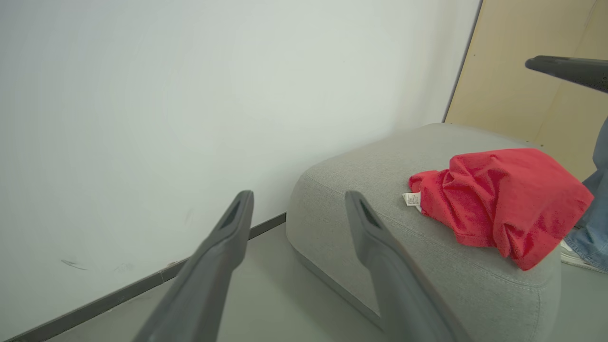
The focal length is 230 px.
Question: Need the farther of the tan panel seen at 513,85 and the spot at 468,173 from the camera. Format: JSON
Answer: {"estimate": "tan panel seen at 513,85"}

Question: The tan panel seen at 513,85 and the spot at 388,101: distance (millimeters)? Format: JSON
Answer: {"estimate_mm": 1141}

Question: Okay, the spot at 296,136 versus the spot at 482,41: which one's closer to the camera? Format: JSON
Answer: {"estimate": "spot at 296,136"}

Question: What's the distance from my viewpoint to the spot at 388,101 (millimeters)? Format: JSON
Answer: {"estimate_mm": 1162}

Question: How far is the spot at 326,269 from where the picture was taken (millimeters)? Format: JSON
Answer: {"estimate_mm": 606}

Question: farther from camera: the spot at 372,321 or the spot at 378,149? Format: JSON
Answer: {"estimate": "spot at 378,149"}

Question: Can you estimate how far the spot at 482,41 is from the spot at 326,269 (millimeters)? Format: JSON
Answer: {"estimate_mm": 2009}

Question: The spot at 372,321 is how far from the spot at 296,136 (millimeters)? Format: JSON
Answer: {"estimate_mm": 619}

